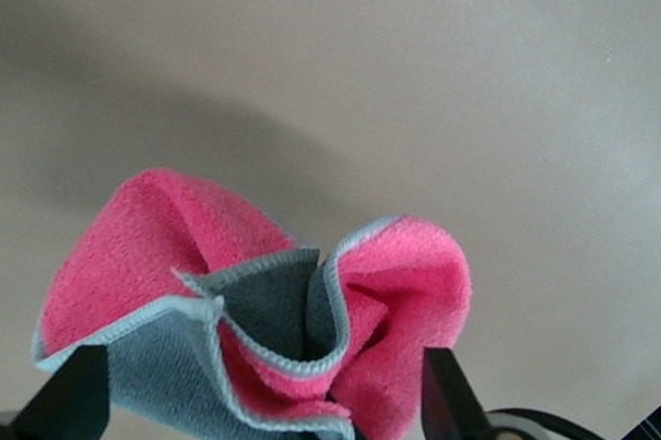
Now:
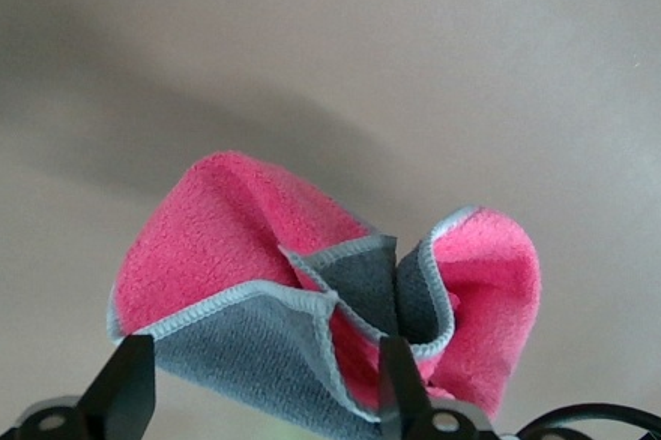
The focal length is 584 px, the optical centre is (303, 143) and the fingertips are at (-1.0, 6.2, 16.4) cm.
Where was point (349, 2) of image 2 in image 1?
[319, 2]
